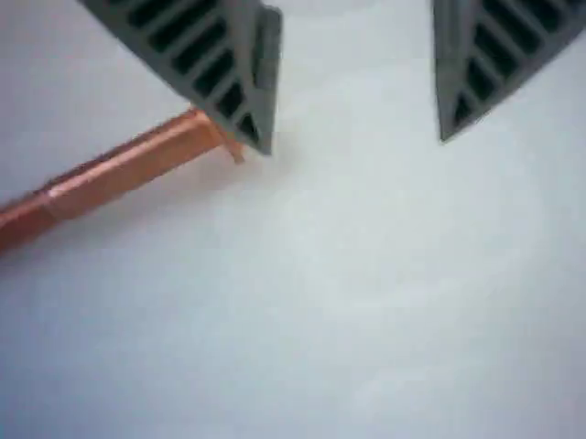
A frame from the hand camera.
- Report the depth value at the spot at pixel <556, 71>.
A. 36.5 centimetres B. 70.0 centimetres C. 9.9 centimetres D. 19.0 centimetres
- D
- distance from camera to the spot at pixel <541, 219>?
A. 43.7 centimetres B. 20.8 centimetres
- B
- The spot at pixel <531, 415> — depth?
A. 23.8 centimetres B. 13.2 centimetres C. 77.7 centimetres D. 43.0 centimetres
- A
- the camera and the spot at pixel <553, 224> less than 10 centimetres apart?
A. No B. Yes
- A
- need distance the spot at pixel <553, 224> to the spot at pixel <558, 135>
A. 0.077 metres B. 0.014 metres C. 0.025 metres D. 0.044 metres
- D
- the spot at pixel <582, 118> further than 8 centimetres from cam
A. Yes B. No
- A
